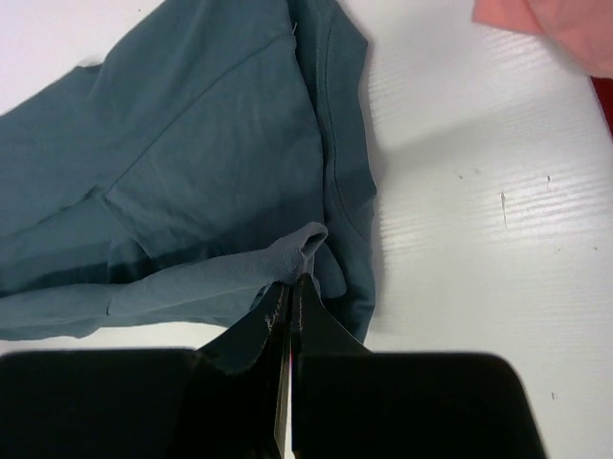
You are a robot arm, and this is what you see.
(1) Range to the pink cloth at column 565, row 24? [mm]
Solution: Approx. 174 millimetres.
(2) In the actual world, point column 506, row 217 is how far from point column 542, row 250? [mm]
Solution: Approx. 32 millimetres.
(3) I want to know how far point column 506, row 217 is from the camera. [mm]
Solution: Approx. 236 millimetres.
(4) Depth of point column 556, row 362 from the viewer? [mm]
Solution: Approx. 267 millimetres.
(5) please estimate depth for point column 99, row 224
[mm]
Solution: Approx. 338 millimetres.
(6) What is the Euclidean distance between point column 99, row 224 and the pink cloth at column 565, row 24? [mm]
Solution: Approx. 360 millimetres.
